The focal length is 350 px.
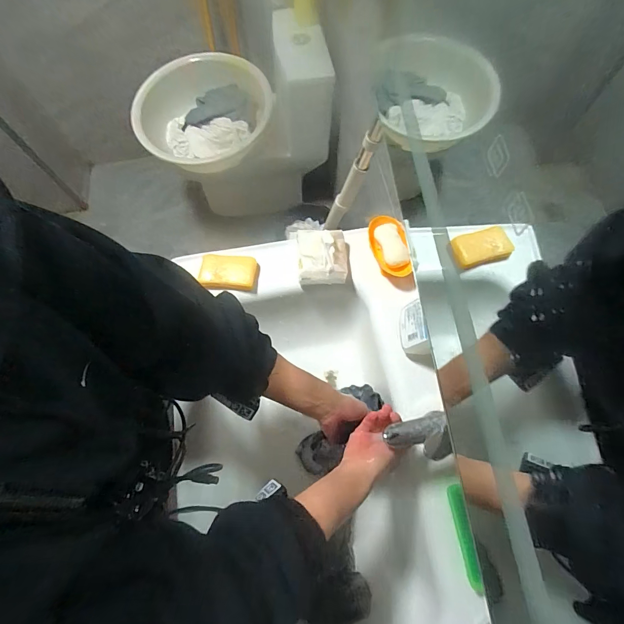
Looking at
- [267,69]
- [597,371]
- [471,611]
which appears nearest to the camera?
[597,371]

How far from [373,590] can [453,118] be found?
1397 millimetres

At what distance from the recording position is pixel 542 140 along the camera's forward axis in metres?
1.642

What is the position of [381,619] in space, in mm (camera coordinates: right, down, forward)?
(105, 468, 533)

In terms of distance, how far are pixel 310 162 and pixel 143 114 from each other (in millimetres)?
605

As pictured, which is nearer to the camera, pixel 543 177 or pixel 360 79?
pixel 360 79

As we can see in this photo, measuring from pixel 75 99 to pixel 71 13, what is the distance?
0.297 meters

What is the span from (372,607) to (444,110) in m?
1.414

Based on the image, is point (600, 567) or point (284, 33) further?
point (284, 33)

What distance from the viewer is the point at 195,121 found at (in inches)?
47.93

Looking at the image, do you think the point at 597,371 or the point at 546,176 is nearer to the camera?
the point at 597,371

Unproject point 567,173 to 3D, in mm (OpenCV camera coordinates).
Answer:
(1204, -652, 1655)

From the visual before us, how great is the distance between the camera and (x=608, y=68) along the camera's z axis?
4.513ft

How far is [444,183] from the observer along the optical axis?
176.3cm

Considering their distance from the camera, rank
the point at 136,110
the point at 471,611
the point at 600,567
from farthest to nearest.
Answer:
1. the point at 136,110
2. the point at 471,611
3. the point at 600,567

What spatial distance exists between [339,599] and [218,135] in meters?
1.281

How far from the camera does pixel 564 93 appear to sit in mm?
1502

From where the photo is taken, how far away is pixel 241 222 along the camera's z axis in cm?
167.9

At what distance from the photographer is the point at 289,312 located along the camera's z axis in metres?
0.724

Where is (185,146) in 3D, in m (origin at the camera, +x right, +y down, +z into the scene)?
(-0.440, -0.575, 1.216)

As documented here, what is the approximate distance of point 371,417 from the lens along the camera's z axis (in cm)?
51.5

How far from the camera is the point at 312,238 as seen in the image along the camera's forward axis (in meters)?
0.657

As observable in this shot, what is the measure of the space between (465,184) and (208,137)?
128.7 centimetres
